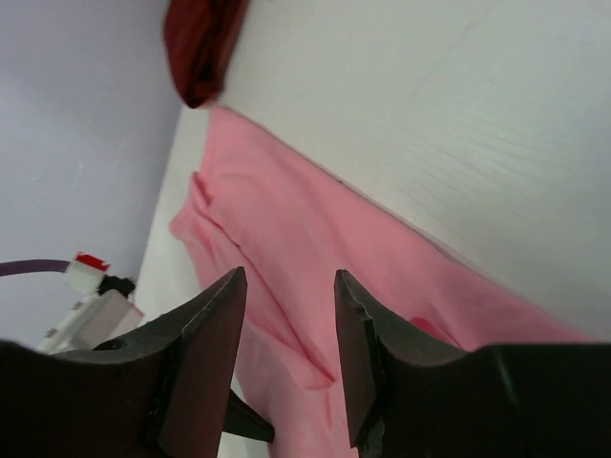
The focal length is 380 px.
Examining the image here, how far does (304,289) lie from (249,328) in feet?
0.305

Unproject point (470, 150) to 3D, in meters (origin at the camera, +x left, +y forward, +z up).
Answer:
(-0.077, 0.175, 0.040)

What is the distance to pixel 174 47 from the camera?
516 millimetres

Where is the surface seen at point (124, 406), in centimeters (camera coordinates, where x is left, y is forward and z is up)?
(2.6, 5.4, -2.5)

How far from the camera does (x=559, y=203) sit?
5.53 inches

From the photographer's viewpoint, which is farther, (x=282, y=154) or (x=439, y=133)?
(x=282, y=154)

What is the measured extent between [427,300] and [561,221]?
0.069 metres

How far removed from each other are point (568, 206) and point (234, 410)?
0.249 m

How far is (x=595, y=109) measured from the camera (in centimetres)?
13.3

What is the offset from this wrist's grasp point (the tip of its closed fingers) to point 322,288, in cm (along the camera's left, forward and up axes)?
(-1.8, 10.9, -2.1)

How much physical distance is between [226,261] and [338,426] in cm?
20.2

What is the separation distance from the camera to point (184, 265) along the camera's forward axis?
538 mm

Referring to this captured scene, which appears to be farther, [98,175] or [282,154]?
[98,175]

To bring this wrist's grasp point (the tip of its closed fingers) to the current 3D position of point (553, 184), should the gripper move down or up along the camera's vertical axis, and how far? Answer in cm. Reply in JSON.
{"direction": "up", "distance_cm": 3.6}

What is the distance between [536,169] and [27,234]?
33.57 inches

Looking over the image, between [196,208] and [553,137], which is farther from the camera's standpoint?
[196,208]

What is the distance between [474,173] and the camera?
0.172m

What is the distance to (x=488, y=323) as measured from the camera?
157 millimetres

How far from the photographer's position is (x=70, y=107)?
0.635m

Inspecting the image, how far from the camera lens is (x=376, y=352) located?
0.071 metres

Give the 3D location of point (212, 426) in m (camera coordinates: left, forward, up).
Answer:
(0.024, 0.097, -0.050)

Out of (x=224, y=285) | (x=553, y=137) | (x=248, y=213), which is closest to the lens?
(x=224, y=285)

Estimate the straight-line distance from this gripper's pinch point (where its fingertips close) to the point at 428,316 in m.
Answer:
0.077

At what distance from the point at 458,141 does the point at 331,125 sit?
11.2 centimetres

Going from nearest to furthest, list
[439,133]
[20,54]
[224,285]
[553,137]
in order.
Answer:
[224,285]
[553,137]
[439,133]
[20,54]

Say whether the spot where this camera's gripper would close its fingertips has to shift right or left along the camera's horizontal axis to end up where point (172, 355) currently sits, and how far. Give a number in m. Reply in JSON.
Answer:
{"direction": "left", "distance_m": 0.018}

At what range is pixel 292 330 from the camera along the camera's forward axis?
0.285 m
